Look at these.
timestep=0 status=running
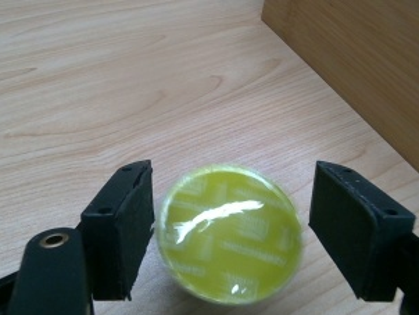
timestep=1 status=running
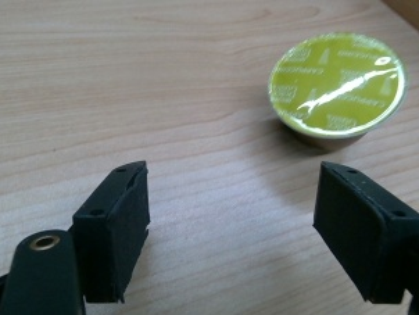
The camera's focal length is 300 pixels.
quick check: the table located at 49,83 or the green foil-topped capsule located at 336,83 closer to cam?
the green foil-topped capsule
